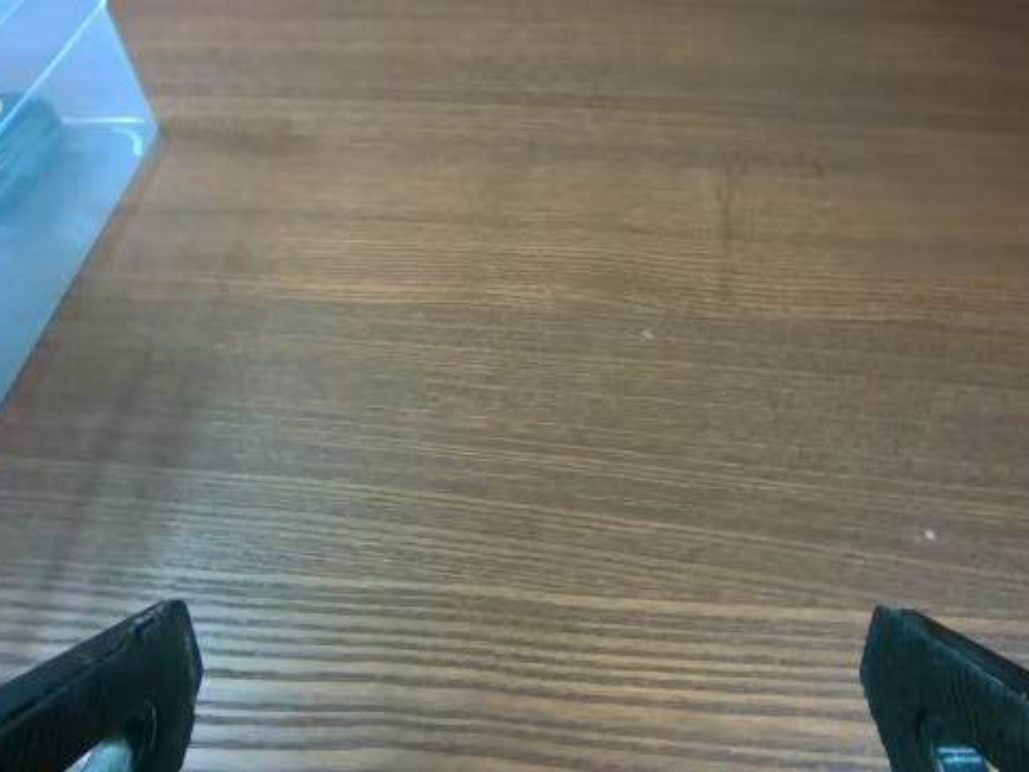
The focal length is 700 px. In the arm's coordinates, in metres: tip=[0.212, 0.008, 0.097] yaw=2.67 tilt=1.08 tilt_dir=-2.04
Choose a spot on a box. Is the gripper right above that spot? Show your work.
Box: at (9, 110)
Where the gripper would land: (544, 770)
Offset right in the picture ≈ -0.199 m
Offset up in the picture ≈ 0.201 m
Picture right, in the arm's axes = (cos(yaw), sin(yaw)) = (cos(2.67), sin(2.67)) = (-0.891, 0.454)
Picture up, in the arm's axes = (-sin(yaw), cos(yaw)) = (-0.454, -0.891)
Move = offset right × picture right + offset up × picture up = -0.199 × (-0.891, 0.454) + 0.201 × (-0.454, -0.891) = (0.086, -0.269) m
New position = tip + move = (0.212, 0.008) + (0.086, -0.269) = (0.298, -0.261) m
Distance to move = √(0.086² + (-0.269)²) = 0.282 m
Lined up (within 0.02 m)? 0.282 ≥ 0.02, so no
